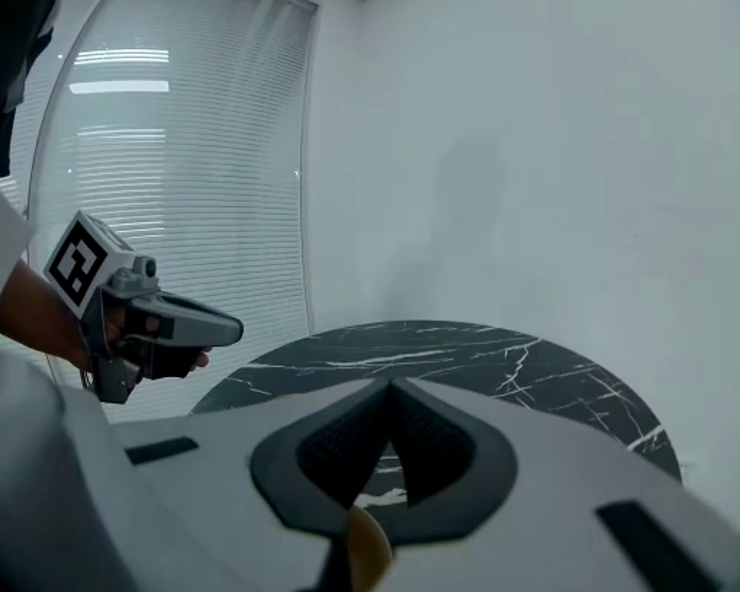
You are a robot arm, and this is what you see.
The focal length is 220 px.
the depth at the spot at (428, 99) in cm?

Approx. 62.2 centimeters.

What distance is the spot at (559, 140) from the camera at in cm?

Approx. 35.7 centimeters.

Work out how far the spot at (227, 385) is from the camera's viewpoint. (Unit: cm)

Approx. 40.4 centimeters.

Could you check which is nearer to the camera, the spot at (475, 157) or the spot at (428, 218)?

The spot at (475, 157).

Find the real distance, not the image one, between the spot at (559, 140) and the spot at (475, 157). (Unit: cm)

Approx. 25.8 centimeters.

